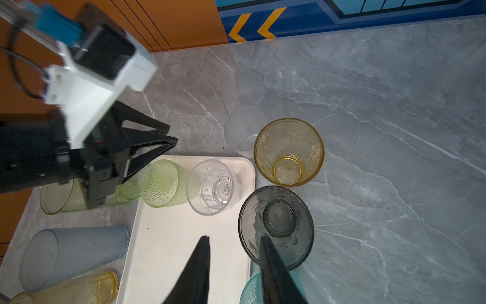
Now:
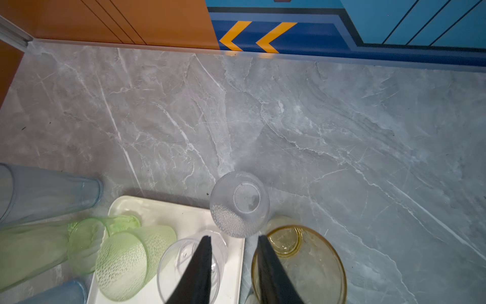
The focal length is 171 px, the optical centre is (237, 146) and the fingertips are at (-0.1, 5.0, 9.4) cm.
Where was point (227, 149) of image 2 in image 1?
[238, 112]
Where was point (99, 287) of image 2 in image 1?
[145, 200]
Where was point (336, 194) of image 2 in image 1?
[332, 133]
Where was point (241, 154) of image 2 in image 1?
[249, 114]
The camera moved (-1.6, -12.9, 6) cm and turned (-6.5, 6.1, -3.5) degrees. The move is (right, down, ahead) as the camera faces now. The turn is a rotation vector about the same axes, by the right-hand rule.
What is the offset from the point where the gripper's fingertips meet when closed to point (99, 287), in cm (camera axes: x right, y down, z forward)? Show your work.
Same point in image 1: (145, 200)
Lens distortion: small
Corrected for the turn = (145, 200) rotated by (6.5, -6.1, 3.5) degrees = (120, 176)
Parallax in y = 176 - 287 = -111 px
Pixels from centre = 176 - 146 = 30 px
Depth = (focal length * move down - pixels from centre * move ahead) / parallax = (171 * (-12.9) - 30 * 6) / (-111) = (-2205.9 - 180) / (-111) = -2385.9 / (-111) = 21.5 cm
Right of the camera: about -17.4 cm
Down from the camera: about 16.6 cm
From the fingertips = (right, down, depth) - fingertips = (-17.4, 16.6, 21.5) - (-0.1, 5.0, 9.4) = (-17.3, 11.6, 12.1) cm
Is that point where the fingertips would close? no
